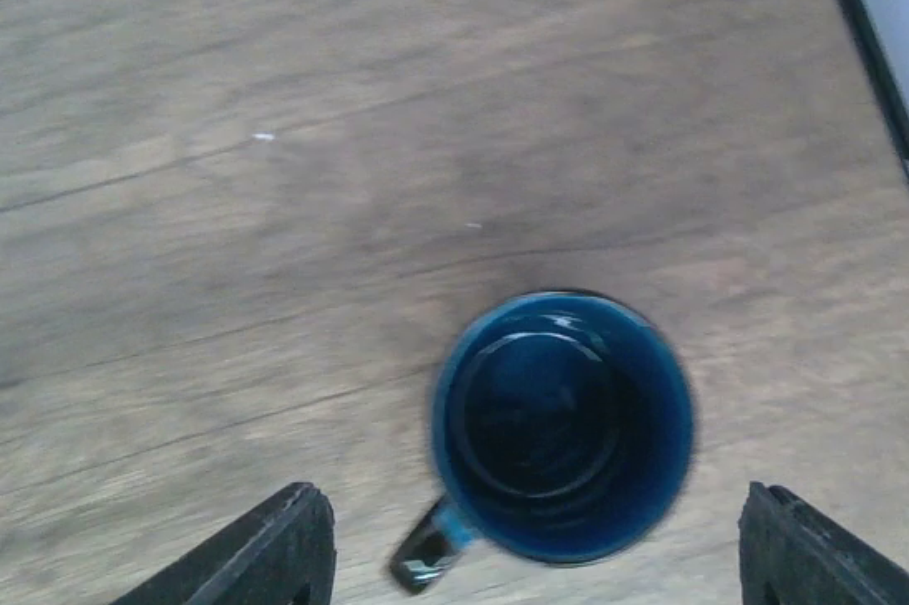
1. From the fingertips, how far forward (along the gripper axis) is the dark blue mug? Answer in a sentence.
The remaining forward travel before the fingers are even with the dark blue mug is 168 mm.
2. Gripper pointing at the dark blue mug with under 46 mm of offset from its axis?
No
